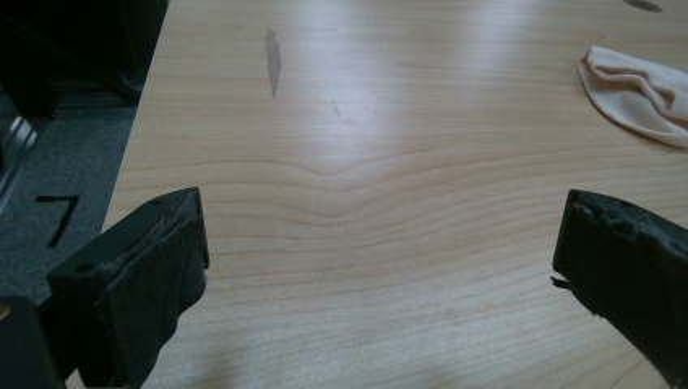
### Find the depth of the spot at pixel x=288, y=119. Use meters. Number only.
0.191

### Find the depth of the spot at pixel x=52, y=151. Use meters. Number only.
1.019

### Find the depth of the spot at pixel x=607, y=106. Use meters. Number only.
0.239

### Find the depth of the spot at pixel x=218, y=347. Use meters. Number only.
0.109

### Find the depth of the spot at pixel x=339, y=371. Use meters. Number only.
0.108

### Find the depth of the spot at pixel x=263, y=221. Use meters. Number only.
0.143

